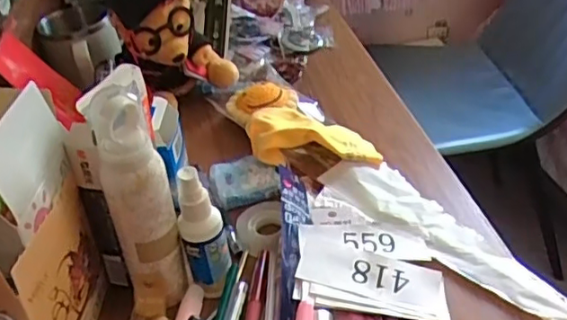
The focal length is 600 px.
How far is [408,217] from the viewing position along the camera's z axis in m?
0.54

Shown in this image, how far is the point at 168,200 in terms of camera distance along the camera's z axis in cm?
44.0

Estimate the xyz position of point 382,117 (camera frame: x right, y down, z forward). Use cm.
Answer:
(10.8, -4.6, 65.7)

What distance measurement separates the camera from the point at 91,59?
0.74 m

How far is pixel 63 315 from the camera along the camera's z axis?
1.385 ft

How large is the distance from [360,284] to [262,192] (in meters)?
0.17

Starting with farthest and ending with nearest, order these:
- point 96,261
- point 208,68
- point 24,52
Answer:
point 208,68 → point 24,52 → point 96,261

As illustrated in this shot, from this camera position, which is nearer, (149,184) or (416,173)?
(149,184)

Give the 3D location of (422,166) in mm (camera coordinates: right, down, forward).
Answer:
(139, 7, 602)

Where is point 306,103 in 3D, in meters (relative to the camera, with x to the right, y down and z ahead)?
(0.027, -0.065, 0.701)

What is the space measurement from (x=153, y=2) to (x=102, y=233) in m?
0.29

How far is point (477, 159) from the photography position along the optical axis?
1313mm

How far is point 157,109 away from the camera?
58.0 centimetres

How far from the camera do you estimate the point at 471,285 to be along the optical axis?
46.7 cm

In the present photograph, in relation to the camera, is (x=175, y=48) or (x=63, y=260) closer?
(x=63, y=260)

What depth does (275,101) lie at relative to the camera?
0.69 meters

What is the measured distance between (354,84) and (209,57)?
0.18m

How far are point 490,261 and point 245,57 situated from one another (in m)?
0.47

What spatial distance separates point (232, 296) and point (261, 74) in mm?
376

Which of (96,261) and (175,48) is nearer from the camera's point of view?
(96,261)

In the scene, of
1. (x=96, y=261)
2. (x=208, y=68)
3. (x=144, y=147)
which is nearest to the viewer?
(x=144, y=147)

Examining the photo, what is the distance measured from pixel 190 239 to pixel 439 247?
0.21m

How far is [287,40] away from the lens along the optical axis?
0.90 m
